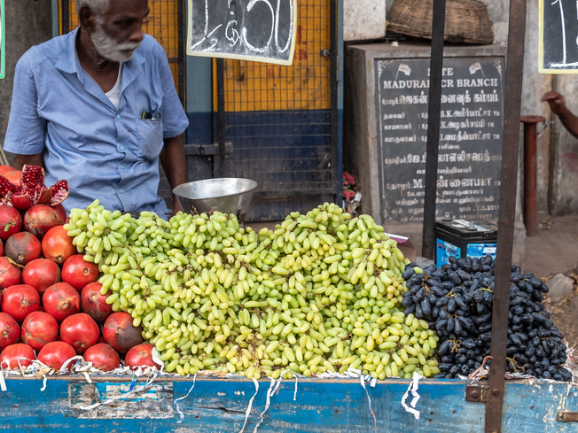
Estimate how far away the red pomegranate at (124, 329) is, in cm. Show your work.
Endpoints: (110, 313), (133, 346)
True size ≈ 12.5 cm
Size in pixels = √((133 − 110)² + (346 − 313)²) = 40 px
Focal length ≈ 1070 px
Distance = focal length × true size / size in pixels = 1070 × 12.5 / 40 = 334.4 cm
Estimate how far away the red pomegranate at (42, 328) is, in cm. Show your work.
Endpoints: (38, 310), (38, 351)
True size ≈ 12.8 cm
Size in pixels = 351 − 310 = 41 px
Distance = focal length × true size / size in pixels = 1070 × 12.8 / 41 = 334.0 cm
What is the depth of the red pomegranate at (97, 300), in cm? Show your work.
Endpoints: (85, 285), (102, 322)
True size ≈ 12.9 cm
Size in pixels = √((102 − 85)² + (322 − 285)²) = 41 px
Distance = focal length × true size / size in pixels = 1070 × 12.9 / 41 = 336.7 cm
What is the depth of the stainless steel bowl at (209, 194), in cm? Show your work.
Endpoints: (172, 192), (252, 195)
True size ≈ 29.5 cm
Size in pixels = √((252 − 172)² + (195 − 192)²) = 80 px
Distance = focal length × true size / size in pixels = 1070 × 29.5 / 80 = 394.6 cm
